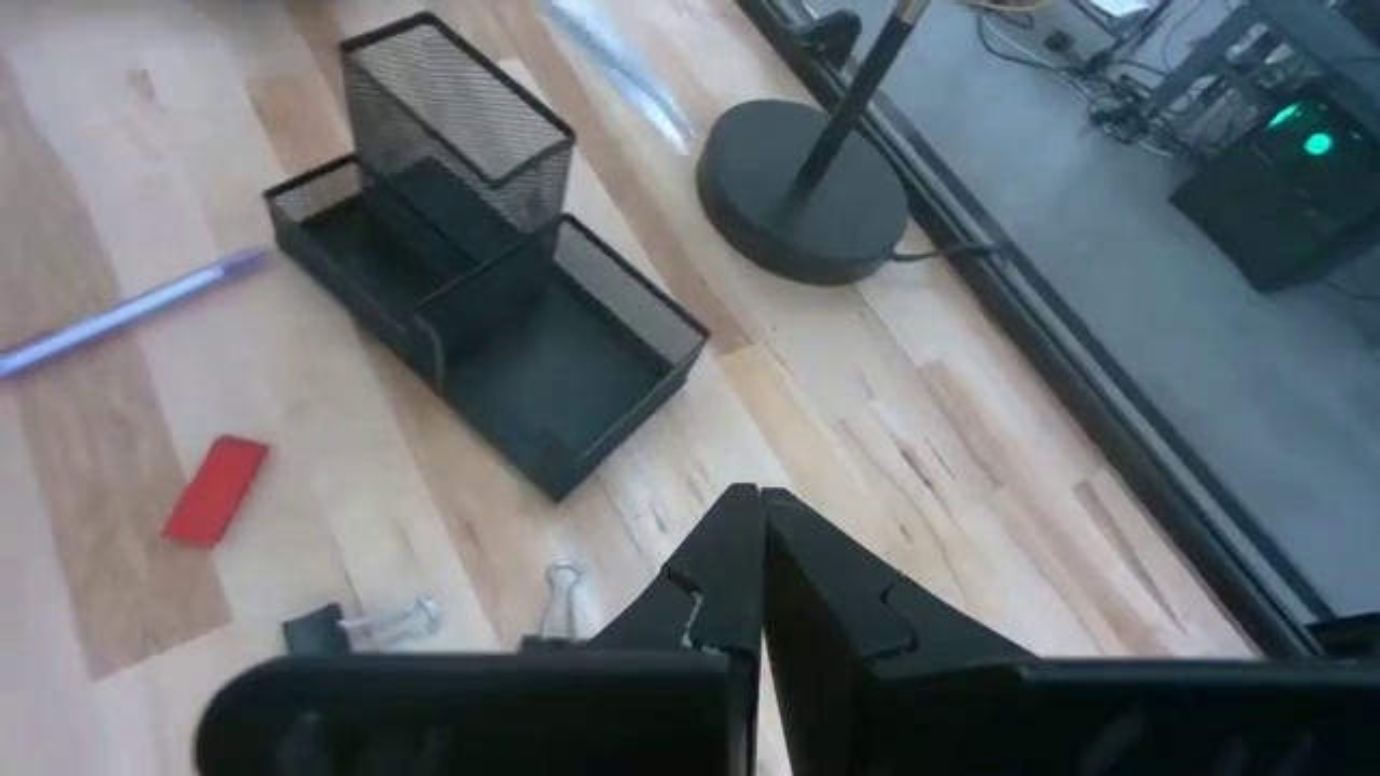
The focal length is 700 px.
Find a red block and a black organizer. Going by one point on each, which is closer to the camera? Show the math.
Red block: pixel (218, 488), depth ≈ 29.4 cm
Black organizer: pixel (423, 227), depth ≈ 36.3 cm
Comparison: 29.4 < 36.3
Closer: red block
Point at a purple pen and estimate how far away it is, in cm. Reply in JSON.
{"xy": [242, 261], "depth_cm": 35.1}
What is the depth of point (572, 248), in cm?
38.1
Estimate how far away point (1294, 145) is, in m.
2.145
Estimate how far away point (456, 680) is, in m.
0.035
